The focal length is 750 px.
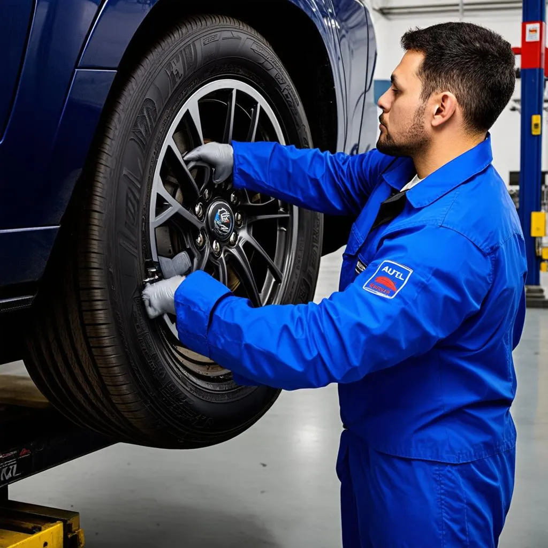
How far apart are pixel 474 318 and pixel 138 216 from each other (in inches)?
24.9

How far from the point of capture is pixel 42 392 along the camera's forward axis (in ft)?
4.83

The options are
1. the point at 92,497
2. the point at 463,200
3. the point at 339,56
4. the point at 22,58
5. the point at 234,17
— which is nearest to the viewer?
the point at 22,58

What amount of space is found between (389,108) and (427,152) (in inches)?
4.6

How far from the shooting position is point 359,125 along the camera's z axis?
2244 mm

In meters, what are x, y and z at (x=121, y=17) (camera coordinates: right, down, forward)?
(-0.24, -0.41, 1.20)

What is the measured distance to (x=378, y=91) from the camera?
11648 millimetres

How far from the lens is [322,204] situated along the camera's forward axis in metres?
1.79

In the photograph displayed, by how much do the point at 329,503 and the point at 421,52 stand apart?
143 cm

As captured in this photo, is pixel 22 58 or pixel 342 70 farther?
pixel 342 70

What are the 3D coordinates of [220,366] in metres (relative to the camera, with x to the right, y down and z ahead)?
(-0.12, 0.20, 1.65)

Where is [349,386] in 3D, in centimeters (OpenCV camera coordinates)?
(15, 23, 152)

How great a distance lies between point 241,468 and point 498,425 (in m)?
1.28

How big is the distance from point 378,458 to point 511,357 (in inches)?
13.6

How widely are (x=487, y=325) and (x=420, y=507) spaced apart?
1.18 feet

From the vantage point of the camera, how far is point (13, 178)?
1.09m

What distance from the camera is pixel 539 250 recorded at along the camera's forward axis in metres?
6.38

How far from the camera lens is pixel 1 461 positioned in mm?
1366

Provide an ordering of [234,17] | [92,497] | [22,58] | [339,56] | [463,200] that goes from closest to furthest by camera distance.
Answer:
1. [22,58]
2. [463,200]
3. [234,17]
4. [339,56]
5. [92,497]

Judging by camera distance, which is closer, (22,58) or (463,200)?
(22,58)

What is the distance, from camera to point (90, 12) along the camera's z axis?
3.74 feet

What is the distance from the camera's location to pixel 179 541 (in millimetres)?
2092

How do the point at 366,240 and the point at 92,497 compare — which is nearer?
the point at 366,240
